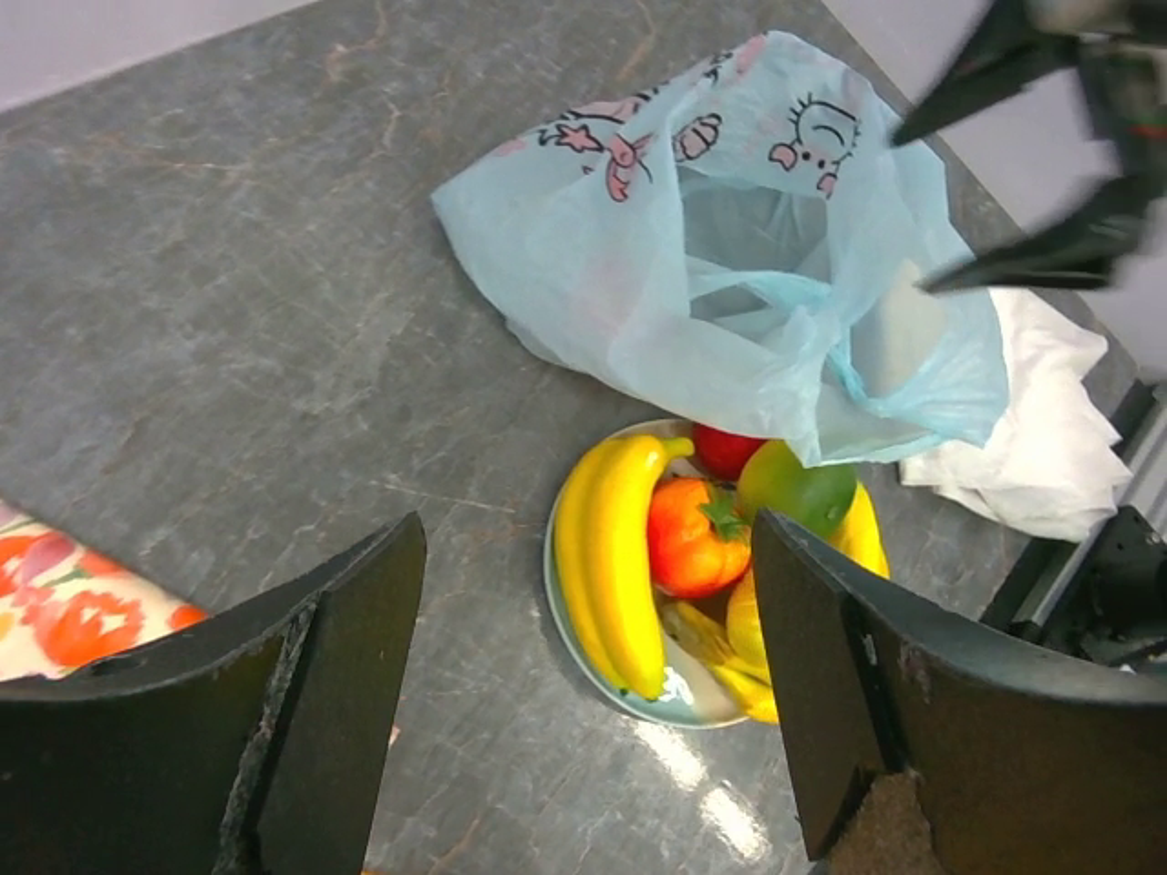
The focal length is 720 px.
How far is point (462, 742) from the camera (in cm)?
41.9
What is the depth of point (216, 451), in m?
0.423
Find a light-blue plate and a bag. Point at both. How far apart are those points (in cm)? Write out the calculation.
Light-blue plate: at (695, 702), depth ≈ 46.2 cm
Bag: at (712, 241), depth ≈ 59.4 cm
Gap across the image ≈ 33.7 cm
Depth gap = 59.4 - 46.2 = 13.2 cm
Straight-line distance = sqrt(gap across the image^2 + depth gap^2) = sqrt(33.7^2 + 13.2^2) = 36.2 cm
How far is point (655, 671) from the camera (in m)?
0.402
